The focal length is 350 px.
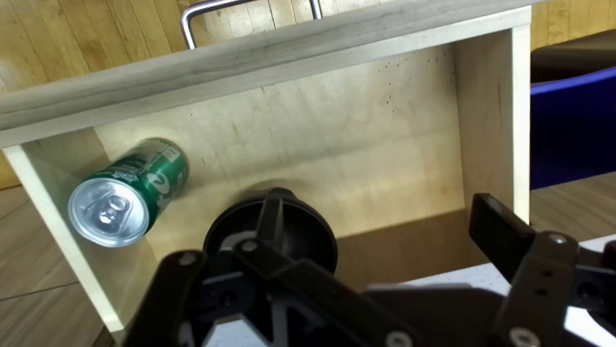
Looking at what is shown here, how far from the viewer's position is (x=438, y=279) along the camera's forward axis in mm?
262

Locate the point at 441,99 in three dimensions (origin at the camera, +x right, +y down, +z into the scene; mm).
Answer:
(124, -70, 335)

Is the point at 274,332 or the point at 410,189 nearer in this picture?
the point at 274,332

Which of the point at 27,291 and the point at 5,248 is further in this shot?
the point at 5,248

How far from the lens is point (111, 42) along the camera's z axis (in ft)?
3.08

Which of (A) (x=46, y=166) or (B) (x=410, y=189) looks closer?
(A) (x=46, y=166)

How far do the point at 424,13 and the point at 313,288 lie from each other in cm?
18.5

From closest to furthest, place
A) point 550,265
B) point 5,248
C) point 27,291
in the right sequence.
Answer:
point 550,265
point 27,291
point 5,248

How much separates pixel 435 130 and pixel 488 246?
21.9 cm

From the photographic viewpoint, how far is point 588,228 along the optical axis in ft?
1.07

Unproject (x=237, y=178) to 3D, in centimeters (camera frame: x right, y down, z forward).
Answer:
(-7.3, 0.4, 35.2)

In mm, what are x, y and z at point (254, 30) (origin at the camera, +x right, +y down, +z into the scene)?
(-150, -389, 956)

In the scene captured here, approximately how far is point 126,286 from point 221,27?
2.645ft

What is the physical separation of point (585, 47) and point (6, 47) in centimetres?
144.2

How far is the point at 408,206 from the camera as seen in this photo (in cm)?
37.1

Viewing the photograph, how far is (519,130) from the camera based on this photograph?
25.5cm

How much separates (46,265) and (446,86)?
1.800ft

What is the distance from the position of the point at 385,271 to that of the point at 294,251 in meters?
0.09

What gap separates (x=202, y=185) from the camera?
1.156 ft

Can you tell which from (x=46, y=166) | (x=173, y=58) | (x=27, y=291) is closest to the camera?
(x=173, y=58)

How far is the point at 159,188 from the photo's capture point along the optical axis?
0.27 metres

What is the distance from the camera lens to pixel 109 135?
12.88 inches

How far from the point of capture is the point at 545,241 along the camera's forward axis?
0.382 feet
